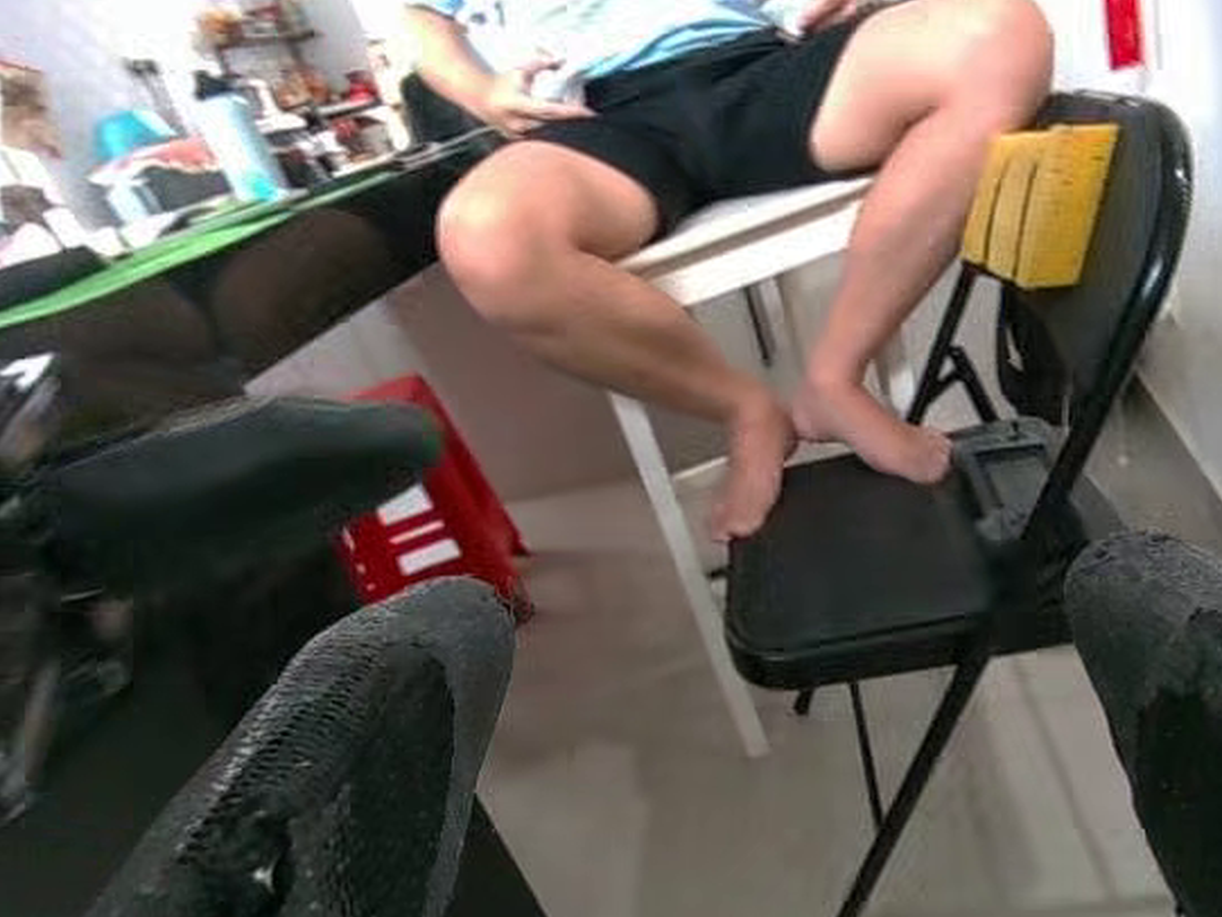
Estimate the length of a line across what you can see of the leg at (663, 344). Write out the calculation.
Physical size ≈ 43.1 cm
Edges: (475, 172), (785, 455)
Apparent size = √((785 - 475)² + (455 - 172)²) = 420 px
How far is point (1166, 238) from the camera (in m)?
0.576
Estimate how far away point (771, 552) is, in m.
0.918
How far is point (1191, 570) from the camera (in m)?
0.089
